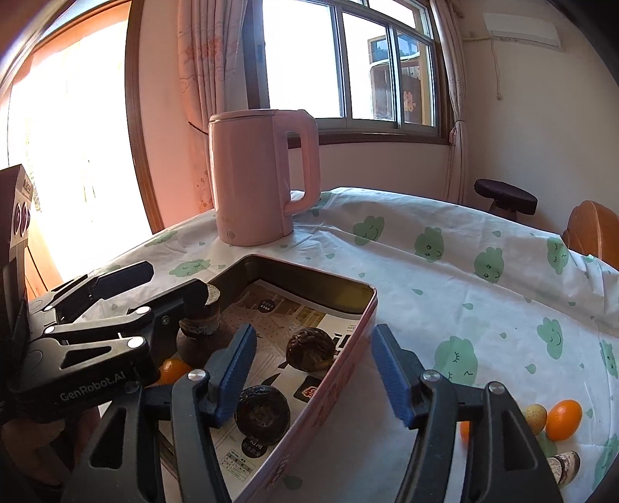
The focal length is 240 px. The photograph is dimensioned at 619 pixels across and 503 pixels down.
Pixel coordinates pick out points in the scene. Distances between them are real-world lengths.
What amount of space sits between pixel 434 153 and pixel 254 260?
2.054m

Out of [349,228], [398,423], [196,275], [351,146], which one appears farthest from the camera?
[351,146]

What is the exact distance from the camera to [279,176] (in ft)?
1.134

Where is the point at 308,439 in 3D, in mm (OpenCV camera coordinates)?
(-3, 111, 123)

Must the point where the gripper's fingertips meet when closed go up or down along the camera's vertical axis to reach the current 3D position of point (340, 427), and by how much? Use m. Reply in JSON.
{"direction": "down", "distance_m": 0.076}

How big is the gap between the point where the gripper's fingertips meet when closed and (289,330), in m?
0.099

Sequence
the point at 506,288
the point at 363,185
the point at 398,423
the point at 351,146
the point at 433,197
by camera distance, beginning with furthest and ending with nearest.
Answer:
1. the point at 433,197
2. the point at 363,185
3. the point at 351,146
4. the point at 506,288
5. the point at 398,423

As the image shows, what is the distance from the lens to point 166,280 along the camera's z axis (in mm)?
304

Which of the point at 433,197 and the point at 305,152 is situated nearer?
the point at 305,152

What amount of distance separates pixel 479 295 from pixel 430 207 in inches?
6.14

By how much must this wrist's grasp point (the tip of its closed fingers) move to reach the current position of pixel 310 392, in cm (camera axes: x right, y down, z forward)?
(-0.2, 5.9, 3.3)

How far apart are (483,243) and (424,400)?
29.0cm

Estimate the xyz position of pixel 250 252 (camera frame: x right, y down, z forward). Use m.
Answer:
(-0.097, -0.023, 0.363)

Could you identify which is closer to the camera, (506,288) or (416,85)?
(506,288)

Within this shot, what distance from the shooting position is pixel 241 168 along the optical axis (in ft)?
1.059

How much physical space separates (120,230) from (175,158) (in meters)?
0.416

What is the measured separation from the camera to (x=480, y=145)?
165.4 centimetres

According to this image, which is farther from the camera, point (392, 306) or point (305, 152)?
point (305, 152)

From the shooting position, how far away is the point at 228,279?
243 mm

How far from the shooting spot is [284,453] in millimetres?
94

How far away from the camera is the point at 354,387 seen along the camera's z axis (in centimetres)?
16.6

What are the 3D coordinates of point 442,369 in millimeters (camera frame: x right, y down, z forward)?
(110, 87, 164)

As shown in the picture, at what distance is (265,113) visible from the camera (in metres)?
0.284

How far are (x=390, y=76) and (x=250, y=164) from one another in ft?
5.661

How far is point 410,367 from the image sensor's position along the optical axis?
0.260 feet

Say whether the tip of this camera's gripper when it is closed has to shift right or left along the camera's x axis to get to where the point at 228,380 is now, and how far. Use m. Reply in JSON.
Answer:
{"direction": "left", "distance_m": 0.031}

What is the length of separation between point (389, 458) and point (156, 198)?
3.701 feet
